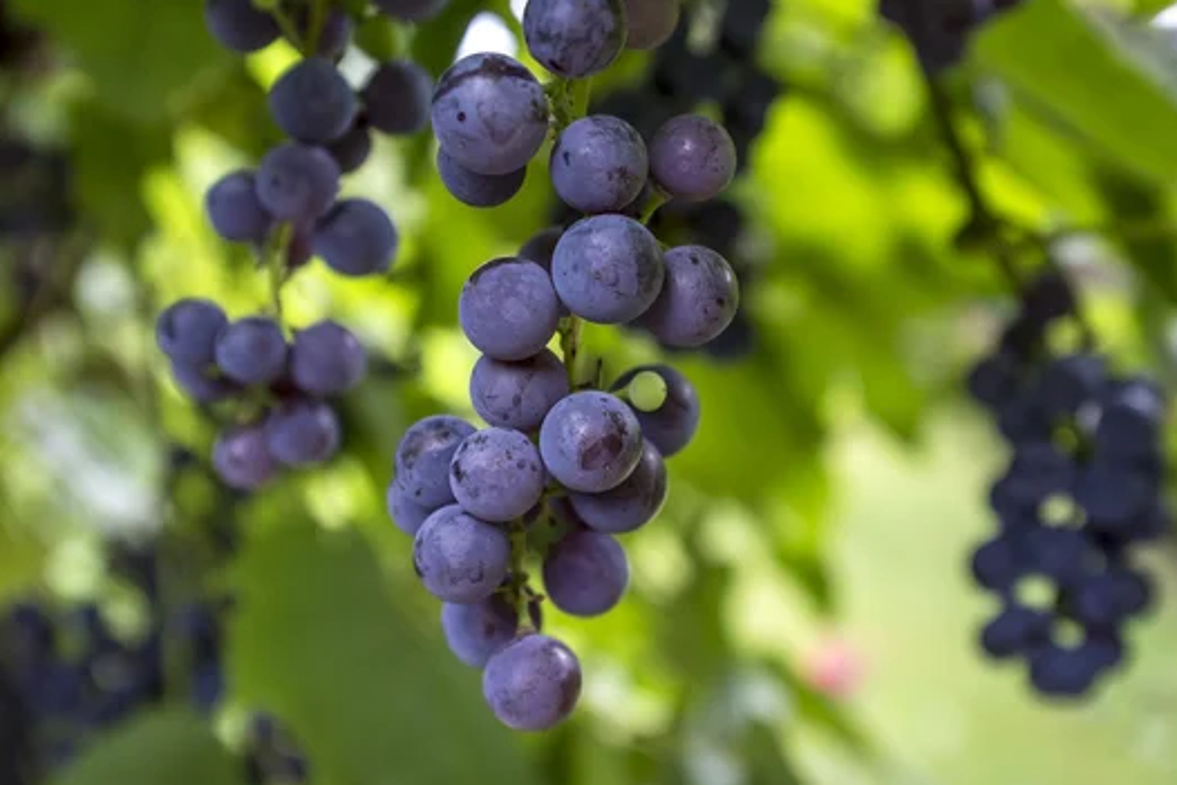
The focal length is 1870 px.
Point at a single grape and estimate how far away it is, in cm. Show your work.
Location: (491, 112)
Edge pixels: (464, 59), (518, 168)
Size in pixels = sqrt((518 - 464)**2 + (168 - 59)**2) = 122 px
Real size ~ 1.8 cm
Distance from the camera = focal length * real size / size in pixels = 1870 * 1.8 / 122 = 27.6 cm
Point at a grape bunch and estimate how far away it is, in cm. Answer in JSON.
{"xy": [522, 385], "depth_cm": 28.5}
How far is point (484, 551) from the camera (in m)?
0.284
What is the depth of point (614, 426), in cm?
27.3
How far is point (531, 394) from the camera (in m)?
0.285
